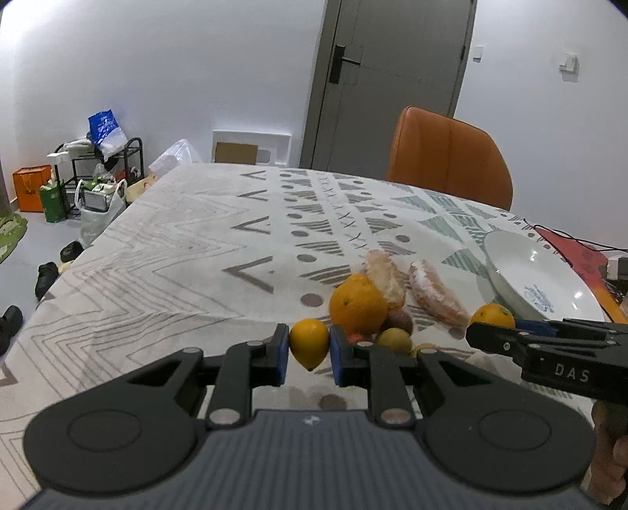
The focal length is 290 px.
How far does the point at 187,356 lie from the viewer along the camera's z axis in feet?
0.289

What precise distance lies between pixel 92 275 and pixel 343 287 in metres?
0.216

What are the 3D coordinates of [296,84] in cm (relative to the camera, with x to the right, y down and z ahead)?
(-8.0, -96.6, 138.3)

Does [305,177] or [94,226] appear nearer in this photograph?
[305,177]

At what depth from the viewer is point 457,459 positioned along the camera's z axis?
0.042 metres

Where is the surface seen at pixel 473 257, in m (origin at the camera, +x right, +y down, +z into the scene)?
(0.207, -0.006, 0.332)

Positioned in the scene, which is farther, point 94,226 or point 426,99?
point 426,99

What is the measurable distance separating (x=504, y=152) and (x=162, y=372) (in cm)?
150.9

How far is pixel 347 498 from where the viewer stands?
0.120 ft

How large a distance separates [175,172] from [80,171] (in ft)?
5.427

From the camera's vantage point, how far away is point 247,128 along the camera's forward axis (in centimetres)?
150.3

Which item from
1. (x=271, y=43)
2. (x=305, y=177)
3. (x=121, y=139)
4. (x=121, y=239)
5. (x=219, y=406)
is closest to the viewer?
(x=219, y=406)

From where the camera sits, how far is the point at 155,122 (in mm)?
1403

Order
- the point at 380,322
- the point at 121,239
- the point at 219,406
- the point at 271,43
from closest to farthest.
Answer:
the point at 219,406
the point at 380,322
the point at 121,239
the point at 271,43

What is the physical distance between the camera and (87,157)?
1316mm

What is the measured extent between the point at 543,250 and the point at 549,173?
855 mm

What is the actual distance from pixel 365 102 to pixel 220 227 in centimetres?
150.2

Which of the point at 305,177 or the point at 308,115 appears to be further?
the point at 308,115

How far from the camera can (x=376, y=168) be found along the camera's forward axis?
1688mm

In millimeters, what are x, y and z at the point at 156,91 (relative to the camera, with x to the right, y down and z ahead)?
(-890, -984, 1300)

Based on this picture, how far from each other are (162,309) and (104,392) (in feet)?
0.487

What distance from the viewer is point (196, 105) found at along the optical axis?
4.559 feet

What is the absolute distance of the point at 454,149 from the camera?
750mm
